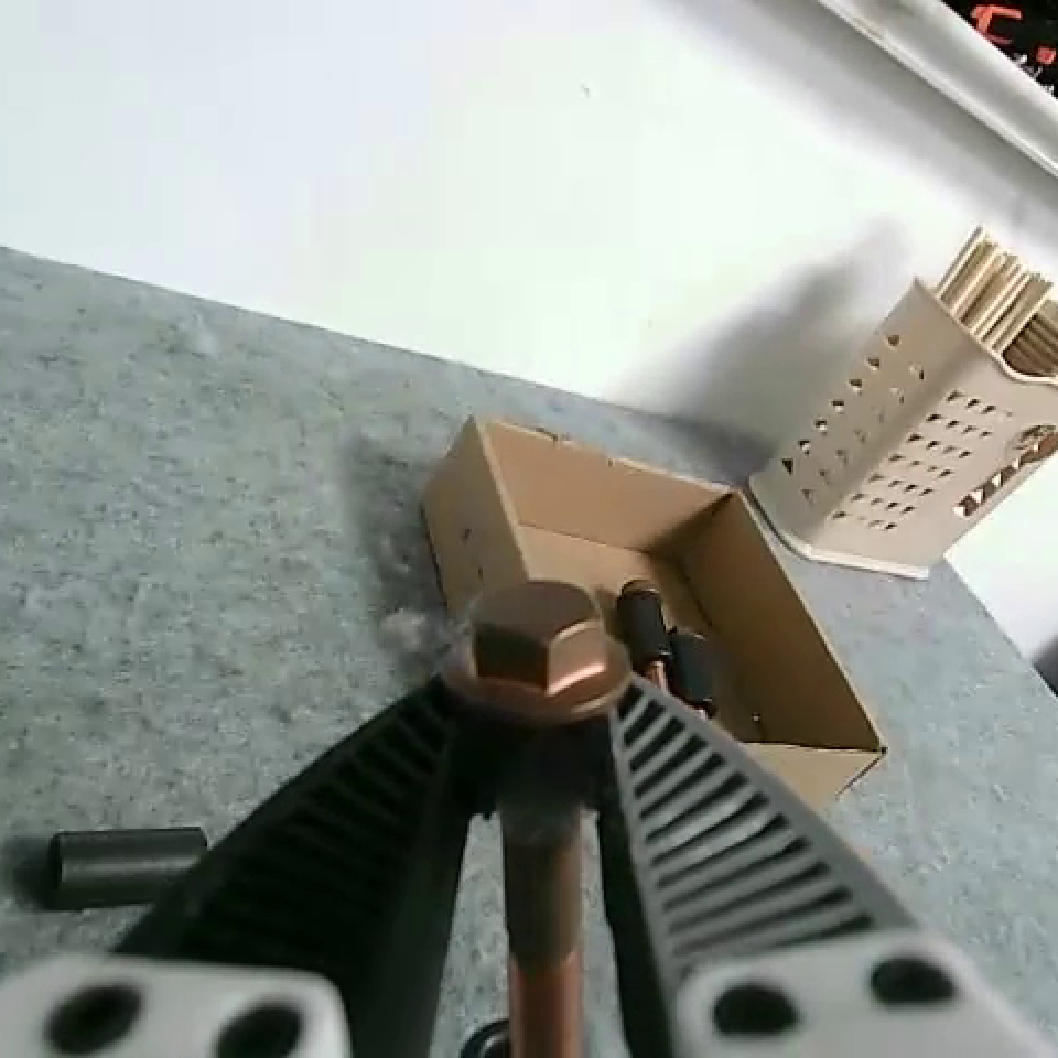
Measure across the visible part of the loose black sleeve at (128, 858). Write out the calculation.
Actual span ≈ 1.7 cm
Opposite edges: (127, 828), (131, 903)
Span in pixels = sqrt((131 - 127)^2 + (903 - 828)^2) = 75 px
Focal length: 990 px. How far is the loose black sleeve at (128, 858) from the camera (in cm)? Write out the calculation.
Depth = focal length * actual span / span in pixels = 990 * 1.7 / 75 = 22.4 cm
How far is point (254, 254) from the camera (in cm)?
44.5
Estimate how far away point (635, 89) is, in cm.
45.5
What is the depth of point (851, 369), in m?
0.58
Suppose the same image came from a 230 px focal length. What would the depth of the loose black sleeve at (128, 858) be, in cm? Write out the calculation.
Depth = focal length * actual span / span in pixels = 230 * 1.7 / 75 = 5.2 cm
